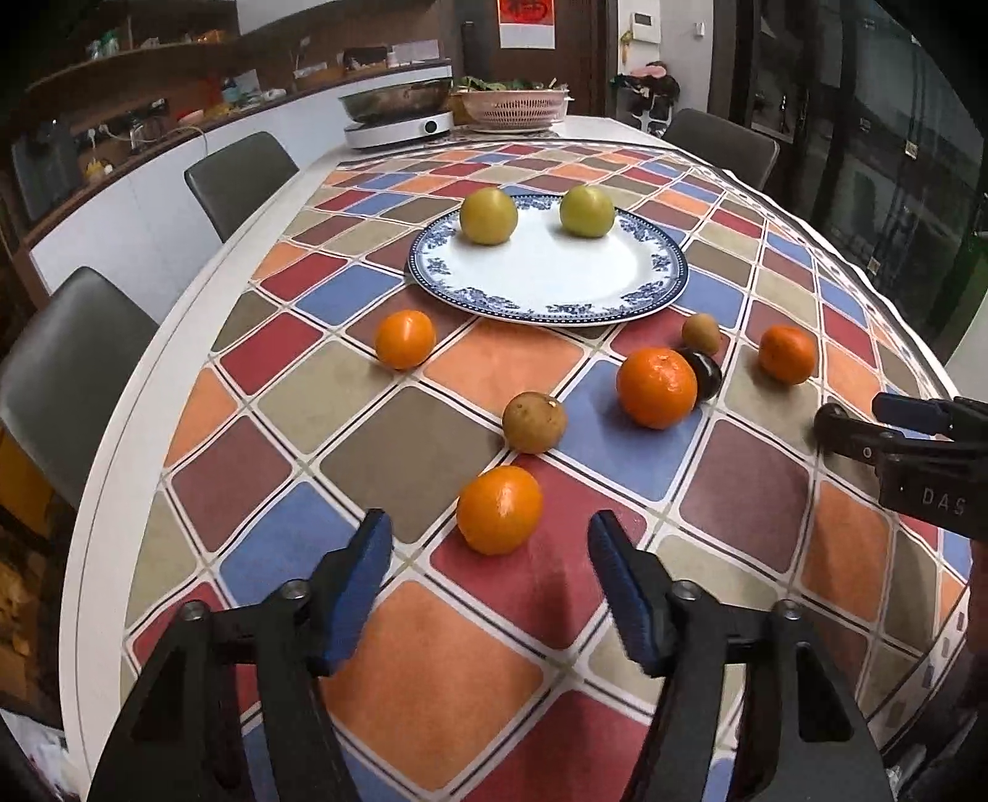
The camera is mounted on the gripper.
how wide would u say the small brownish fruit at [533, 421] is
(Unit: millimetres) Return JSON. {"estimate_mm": 27}
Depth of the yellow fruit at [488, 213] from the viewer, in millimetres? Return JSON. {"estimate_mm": 267}
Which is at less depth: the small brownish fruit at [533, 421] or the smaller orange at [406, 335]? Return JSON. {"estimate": "small brownish fruit"}
